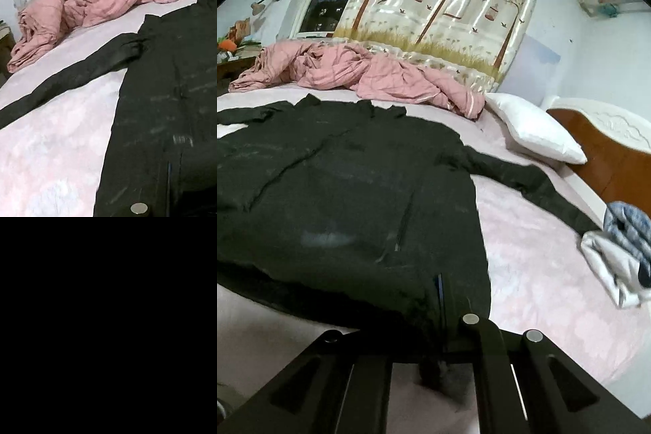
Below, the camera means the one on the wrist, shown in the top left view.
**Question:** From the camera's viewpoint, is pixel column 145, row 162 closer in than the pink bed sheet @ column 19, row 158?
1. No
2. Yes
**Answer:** 2

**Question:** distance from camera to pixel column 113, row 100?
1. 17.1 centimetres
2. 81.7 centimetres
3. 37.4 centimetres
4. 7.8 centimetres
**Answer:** 3

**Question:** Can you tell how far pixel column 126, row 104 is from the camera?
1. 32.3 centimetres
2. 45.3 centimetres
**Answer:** 1

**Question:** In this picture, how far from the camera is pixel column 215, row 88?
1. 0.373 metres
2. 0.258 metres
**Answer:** 2

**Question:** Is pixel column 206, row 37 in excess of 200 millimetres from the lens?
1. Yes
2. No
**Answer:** 1

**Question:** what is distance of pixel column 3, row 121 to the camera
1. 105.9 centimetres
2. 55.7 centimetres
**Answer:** 2

